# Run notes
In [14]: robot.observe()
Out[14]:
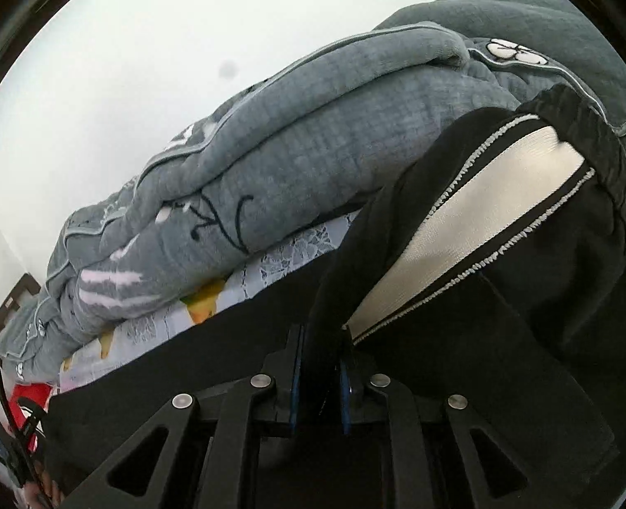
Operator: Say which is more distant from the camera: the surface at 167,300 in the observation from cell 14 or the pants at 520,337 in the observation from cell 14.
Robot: the surface at 167,300 in the observation from cell 14
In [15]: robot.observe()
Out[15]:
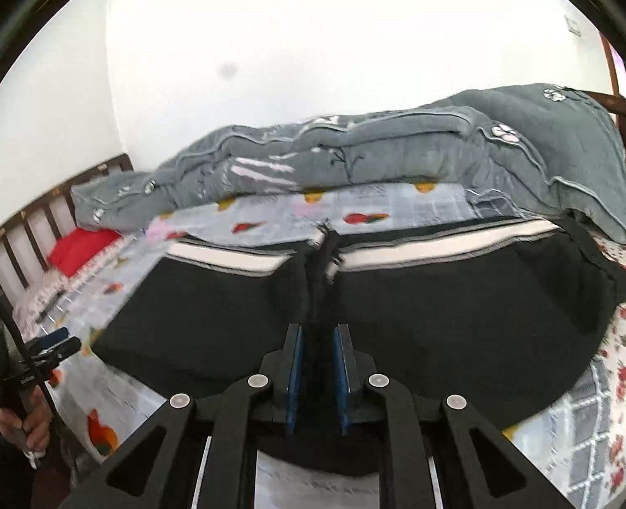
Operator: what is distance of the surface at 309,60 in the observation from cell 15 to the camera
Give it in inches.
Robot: 26.4 inches
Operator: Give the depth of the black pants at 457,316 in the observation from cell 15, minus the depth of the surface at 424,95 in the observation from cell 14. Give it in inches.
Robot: 1.5 inches
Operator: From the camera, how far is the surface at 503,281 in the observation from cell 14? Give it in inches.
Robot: 5.3 inches
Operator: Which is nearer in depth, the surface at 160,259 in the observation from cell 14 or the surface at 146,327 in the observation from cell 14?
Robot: the surface at 160,259 in the observation from cell 14
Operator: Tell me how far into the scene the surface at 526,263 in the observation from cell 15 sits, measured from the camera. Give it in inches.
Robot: 7.9 inches
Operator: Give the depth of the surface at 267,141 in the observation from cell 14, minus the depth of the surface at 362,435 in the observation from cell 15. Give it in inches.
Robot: 4.8 inches
